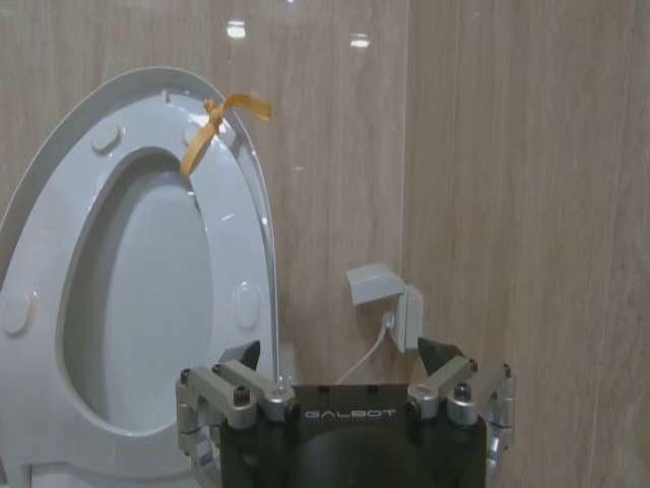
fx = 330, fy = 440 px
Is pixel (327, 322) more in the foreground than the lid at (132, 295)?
no
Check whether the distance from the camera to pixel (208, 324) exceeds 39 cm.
yes
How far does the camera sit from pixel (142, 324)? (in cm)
It's roughly 49.3 cm from the lens.
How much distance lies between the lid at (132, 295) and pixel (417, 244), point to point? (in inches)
Just about 21.8 in.
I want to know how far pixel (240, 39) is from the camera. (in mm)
It's about 751 mm away.
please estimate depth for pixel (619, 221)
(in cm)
Looks like 27.3 cm.
